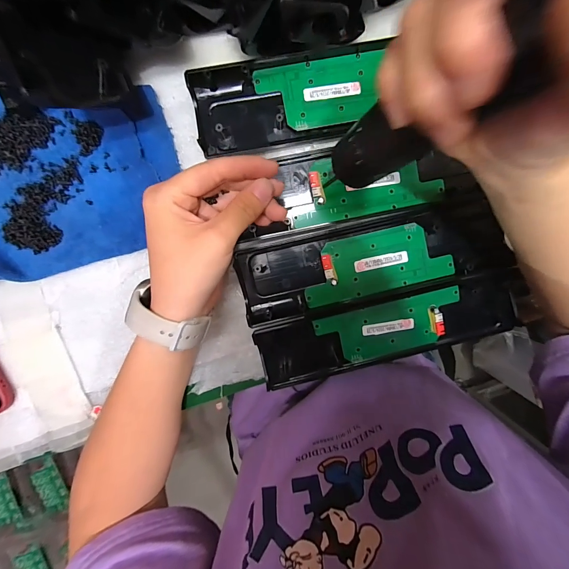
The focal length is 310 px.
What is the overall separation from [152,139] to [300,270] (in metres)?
0.171

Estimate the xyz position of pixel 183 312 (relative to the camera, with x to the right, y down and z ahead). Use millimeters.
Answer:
(-66, 18, 210)

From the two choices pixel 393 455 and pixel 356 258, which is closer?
pixel 393 455

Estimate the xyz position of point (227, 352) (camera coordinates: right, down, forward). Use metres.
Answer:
(-0.052, 0.063, 0.297)

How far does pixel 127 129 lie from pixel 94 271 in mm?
128

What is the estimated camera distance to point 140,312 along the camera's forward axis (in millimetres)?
214

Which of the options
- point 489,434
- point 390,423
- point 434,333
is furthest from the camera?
point 434,333

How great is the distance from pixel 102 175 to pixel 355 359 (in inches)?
11.04

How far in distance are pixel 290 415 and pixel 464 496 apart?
15.6cm

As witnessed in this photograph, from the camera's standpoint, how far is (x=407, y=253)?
0.269 metres

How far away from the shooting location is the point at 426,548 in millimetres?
174

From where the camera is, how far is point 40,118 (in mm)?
267

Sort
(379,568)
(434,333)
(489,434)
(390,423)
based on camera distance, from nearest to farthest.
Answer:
(379,568) → (489,434) → (390,423) → (434,333)

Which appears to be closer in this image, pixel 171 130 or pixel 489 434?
pixel 489 434

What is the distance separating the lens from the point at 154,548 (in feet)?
0.828

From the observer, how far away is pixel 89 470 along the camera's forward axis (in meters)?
0.260

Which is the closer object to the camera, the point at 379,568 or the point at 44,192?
the point at 379,568

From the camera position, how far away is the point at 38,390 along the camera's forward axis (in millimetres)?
303

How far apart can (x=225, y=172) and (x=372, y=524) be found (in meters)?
0.250

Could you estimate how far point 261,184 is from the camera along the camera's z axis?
21.2 centimetres

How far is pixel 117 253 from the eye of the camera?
10.93 inches

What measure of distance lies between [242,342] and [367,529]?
16.7 cm

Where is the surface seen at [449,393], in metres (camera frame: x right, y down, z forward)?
(0.151, 0.098, 0.273)
